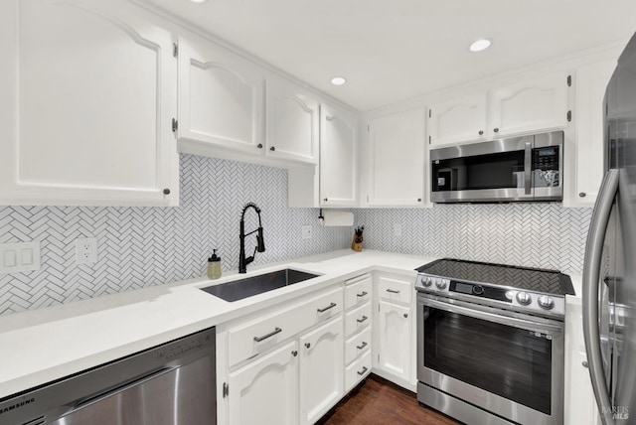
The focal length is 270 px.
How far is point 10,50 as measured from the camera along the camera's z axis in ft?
2.90

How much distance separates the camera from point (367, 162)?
2533 mm

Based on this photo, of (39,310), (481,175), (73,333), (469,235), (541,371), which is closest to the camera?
(73,333)

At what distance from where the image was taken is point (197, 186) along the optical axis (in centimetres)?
169

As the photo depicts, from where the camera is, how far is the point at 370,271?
6.82ft

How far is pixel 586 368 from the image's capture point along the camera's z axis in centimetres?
136

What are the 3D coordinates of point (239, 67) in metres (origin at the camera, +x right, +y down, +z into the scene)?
(-0.44, -0.82, 1.54)

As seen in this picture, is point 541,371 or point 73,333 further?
point 541,371

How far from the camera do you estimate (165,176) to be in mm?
1257

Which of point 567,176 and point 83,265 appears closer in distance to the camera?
point 83,265

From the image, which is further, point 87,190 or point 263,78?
point 263,78

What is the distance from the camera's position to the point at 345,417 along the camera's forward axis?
5.90 ft

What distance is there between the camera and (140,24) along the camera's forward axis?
1.17m

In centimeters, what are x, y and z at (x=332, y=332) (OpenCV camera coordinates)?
(9, 75, 172)

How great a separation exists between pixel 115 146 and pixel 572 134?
239cm

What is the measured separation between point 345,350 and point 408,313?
0.52 metres

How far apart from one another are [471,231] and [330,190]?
1.21 meters

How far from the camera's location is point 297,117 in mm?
1906

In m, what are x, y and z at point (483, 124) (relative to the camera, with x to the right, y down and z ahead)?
(1.16, -0.62, 1.91)

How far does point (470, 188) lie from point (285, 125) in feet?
4.43

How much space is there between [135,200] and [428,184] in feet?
6.44

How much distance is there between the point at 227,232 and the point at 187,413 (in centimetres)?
102

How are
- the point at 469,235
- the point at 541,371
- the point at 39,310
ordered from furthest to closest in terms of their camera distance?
the point at 469,235
the point at 541,371
the point at 39,310
